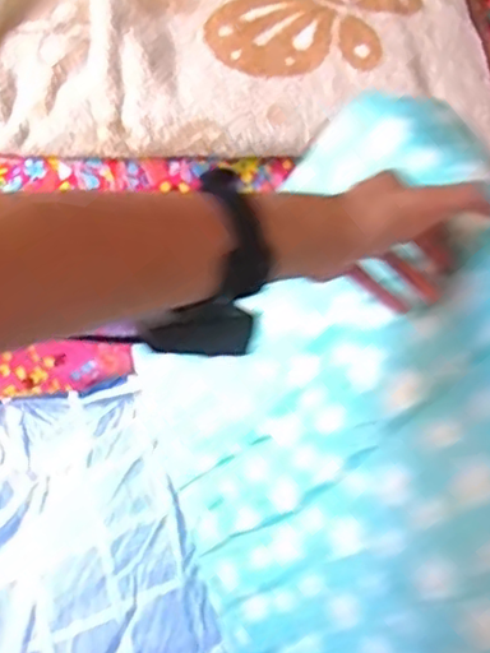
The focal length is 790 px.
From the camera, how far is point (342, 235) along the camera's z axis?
44.2 centimetres

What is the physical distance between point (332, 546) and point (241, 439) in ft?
0.446

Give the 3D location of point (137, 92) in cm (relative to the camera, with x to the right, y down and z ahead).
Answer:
(-11.2, -24.4, 80.7)

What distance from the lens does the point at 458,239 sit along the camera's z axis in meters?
0.536

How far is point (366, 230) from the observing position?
0.448 m

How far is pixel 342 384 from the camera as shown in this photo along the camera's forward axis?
58.7 centimetres

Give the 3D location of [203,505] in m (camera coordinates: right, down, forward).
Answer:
(-0.039, 0.168, 0.748)

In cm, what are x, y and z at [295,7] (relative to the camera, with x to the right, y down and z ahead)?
(5.7, -36.1, 88.0)

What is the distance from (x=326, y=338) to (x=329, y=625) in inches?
8.42

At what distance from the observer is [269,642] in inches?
26.65

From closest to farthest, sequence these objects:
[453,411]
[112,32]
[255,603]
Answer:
[453,411] < [255,603] < [112,32]

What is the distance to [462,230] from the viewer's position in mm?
532

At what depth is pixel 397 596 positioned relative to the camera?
0.541 m

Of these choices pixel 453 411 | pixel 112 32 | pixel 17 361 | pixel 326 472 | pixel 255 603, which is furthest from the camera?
pixel 17 361

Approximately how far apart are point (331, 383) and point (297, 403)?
4.9 cm

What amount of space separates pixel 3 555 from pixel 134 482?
0.161 m

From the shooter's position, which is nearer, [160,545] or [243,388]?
[243,388]

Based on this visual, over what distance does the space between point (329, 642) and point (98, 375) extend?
0.446 meters

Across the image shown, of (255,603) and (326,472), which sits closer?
(326,472)

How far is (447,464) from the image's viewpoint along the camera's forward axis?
0.498m

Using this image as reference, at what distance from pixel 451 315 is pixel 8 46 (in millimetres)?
564

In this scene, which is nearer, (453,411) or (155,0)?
(453,411)

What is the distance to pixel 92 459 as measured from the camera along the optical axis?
0.905 meters
